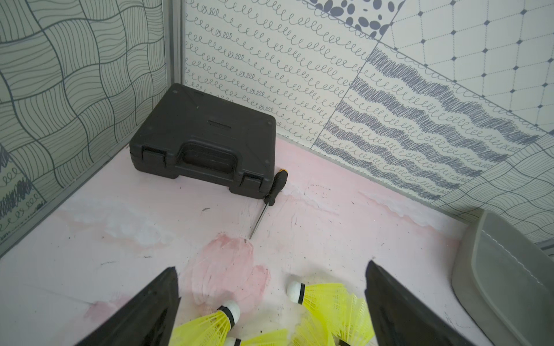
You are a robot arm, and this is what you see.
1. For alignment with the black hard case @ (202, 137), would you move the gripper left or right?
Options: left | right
left
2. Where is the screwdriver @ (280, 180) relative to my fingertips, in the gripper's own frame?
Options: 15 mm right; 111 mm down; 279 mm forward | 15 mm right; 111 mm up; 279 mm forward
15 mm right; 111 mm down; 279 mm forward
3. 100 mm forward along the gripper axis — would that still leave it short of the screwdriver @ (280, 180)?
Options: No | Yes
Yes
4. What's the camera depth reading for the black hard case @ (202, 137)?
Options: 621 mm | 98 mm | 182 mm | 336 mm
336 mm
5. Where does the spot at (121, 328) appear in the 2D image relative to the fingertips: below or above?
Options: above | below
below
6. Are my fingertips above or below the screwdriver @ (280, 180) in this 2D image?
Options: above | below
below
